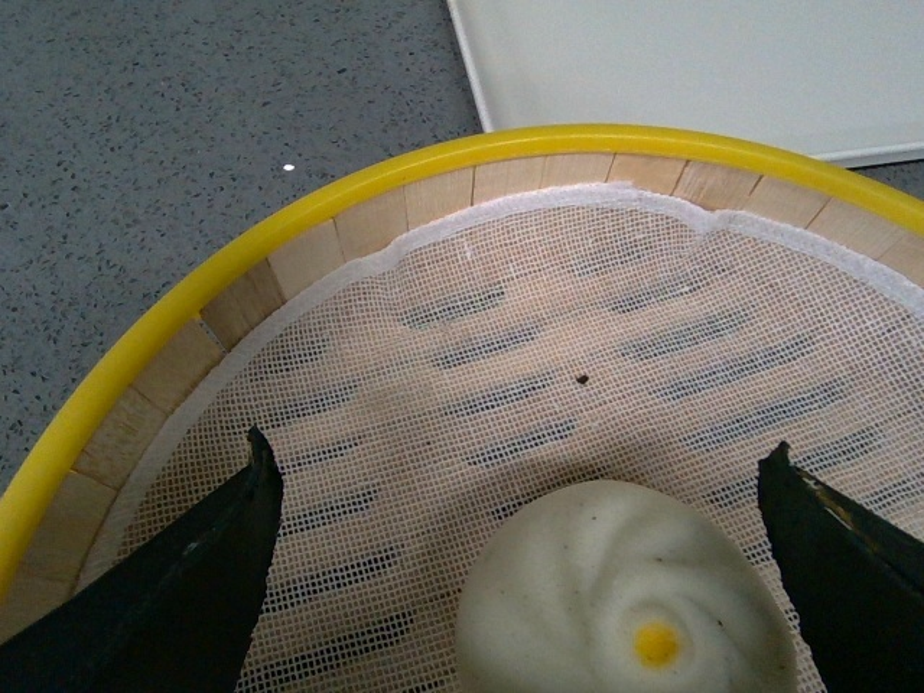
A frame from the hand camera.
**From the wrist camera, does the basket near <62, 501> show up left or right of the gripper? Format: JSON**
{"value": "left"}

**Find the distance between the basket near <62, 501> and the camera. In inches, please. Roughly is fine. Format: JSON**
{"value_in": 4}

